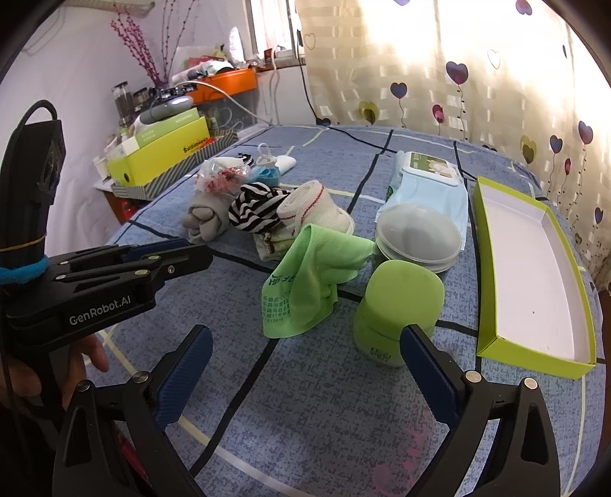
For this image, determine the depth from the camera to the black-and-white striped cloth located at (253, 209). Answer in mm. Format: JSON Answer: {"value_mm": 216}
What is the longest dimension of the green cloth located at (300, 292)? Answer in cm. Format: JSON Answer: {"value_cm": 9.3}
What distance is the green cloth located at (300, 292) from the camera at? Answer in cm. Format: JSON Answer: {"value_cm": 15.9}
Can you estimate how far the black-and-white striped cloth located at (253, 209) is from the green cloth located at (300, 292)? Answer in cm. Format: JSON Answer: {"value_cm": 10.1}
